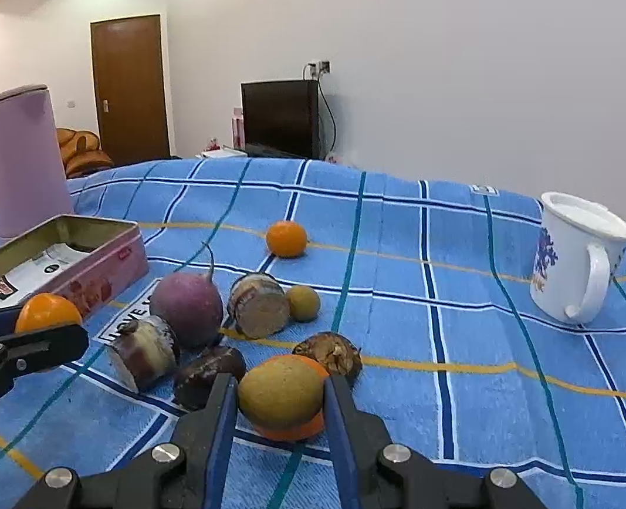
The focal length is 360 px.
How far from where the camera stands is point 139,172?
1.634ft

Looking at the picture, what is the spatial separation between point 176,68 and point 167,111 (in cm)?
66.0

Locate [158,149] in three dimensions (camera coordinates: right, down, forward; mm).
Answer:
(-1938, -1380, 4184)

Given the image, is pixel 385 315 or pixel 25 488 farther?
pixel 385 315

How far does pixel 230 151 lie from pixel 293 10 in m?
1.088

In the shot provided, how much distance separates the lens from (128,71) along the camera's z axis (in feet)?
11.735

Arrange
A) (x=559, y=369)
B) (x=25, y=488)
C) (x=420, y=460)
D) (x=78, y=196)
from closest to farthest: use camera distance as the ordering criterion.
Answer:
(x=420, y=460), (x=25, y=488), (x=559, y=369), (x=78, y=196)

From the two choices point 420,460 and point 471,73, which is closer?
point 420,460

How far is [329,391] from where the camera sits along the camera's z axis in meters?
0.104

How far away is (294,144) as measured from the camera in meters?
1.968

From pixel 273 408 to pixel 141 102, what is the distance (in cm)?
468.1

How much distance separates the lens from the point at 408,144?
59.43 inches

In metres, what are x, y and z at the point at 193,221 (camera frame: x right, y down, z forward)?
(-0.142, -0.042, 0.416)

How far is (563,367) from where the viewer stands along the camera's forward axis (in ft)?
0.701

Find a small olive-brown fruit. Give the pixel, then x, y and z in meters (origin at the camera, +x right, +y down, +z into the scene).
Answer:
[280, 395], at (-0.010, 0.043, 0.105)

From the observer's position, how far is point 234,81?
259.2 cm

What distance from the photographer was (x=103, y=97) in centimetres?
351.2

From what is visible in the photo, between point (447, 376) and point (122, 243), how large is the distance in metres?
0.281

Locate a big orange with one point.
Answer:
[293,433]
